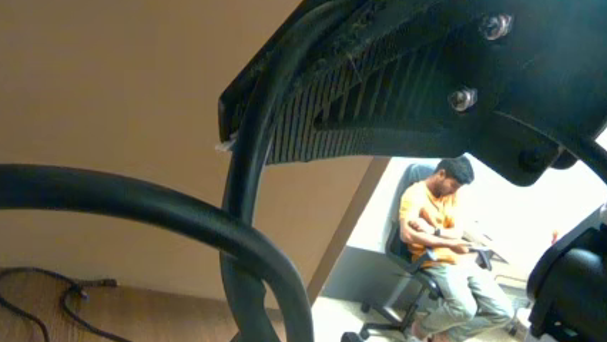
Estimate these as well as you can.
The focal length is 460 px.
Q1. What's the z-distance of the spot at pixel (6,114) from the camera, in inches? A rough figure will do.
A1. 26 in from the camera.

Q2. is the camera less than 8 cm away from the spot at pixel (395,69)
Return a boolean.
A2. false

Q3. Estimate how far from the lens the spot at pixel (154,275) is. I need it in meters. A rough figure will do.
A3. That's 0.82 m.

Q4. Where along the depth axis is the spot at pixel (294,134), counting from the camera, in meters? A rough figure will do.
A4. The depth is 0.10 m.

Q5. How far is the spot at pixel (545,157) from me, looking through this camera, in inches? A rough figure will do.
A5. The camera is 5 in from the spot at pixel (545,157).

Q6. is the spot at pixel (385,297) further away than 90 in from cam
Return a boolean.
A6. true

